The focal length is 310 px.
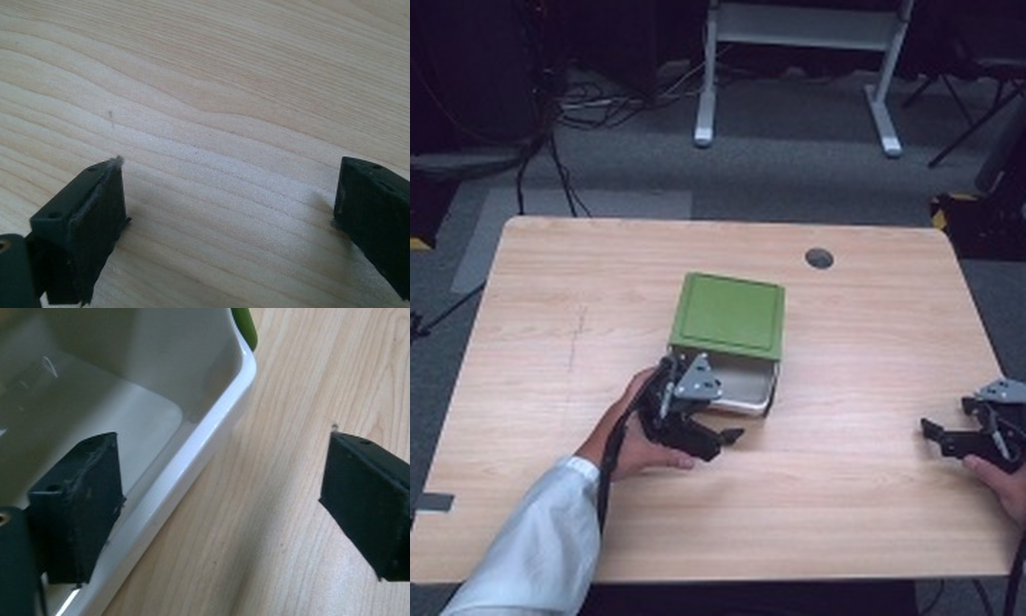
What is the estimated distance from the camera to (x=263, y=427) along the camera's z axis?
0.185 metres

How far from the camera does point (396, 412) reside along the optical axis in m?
0.187

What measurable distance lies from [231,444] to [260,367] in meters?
0.065

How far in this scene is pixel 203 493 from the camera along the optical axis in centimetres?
16.5

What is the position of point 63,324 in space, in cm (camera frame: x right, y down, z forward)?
(-9.1, -8.8, 19.7)

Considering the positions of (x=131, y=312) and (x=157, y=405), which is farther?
(x=157, y=405)

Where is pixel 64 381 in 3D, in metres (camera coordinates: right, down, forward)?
(-0.094, -0.054, 0.205)

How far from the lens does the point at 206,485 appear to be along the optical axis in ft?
0.550

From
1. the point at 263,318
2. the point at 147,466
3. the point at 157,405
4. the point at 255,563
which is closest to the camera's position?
the point at 255,563

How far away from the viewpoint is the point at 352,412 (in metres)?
0.188

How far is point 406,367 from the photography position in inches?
8.06

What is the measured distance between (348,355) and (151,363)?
0.134 metres

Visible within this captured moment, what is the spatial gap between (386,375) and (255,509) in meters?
0.130

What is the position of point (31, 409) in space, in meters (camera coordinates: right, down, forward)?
(-0.110, -0.033, 0.194)

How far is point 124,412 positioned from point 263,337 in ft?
0.377

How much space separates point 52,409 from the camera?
19.4 centimetres

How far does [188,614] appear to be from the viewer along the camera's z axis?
138 mm

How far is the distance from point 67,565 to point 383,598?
0.443 feet

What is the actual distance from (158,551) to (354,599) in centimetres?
9.3

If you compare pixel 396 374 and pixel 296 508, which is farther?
pixel 396 374

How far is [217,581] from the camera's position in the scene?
14.4cm

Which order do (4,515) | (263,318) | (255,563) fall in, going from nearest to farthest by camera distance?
(4,515)
(255,563)
(263,318)

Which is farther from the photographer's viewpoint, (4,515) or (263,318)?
(263,318)
